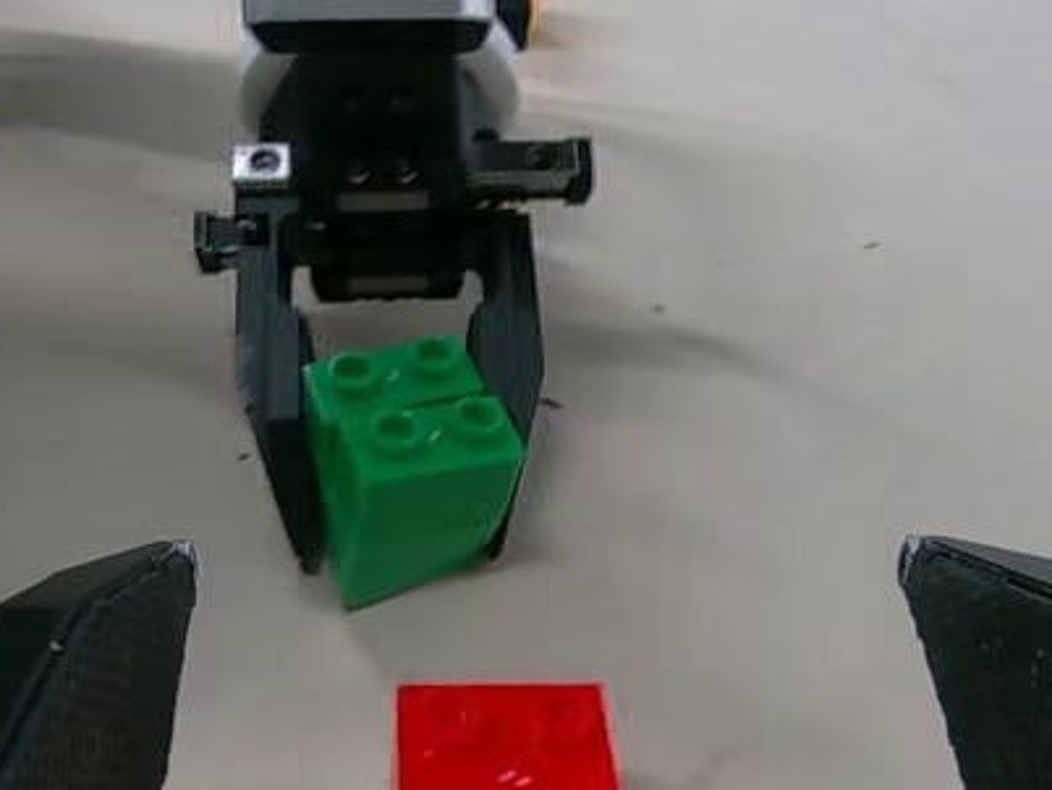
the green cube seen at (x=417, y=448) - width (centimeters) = 4
